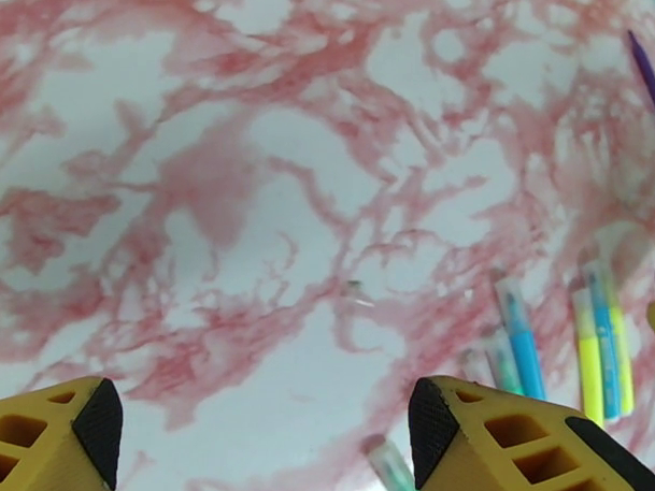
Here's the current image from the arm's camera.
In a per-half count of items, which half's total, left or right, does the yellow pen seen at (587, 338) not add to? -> Left.
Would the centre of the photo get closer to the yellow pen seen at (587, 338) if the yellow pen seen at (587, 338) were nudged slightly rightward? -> No.
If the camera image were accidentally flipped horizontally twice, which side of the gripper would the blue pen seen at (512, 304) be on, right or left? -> Right.
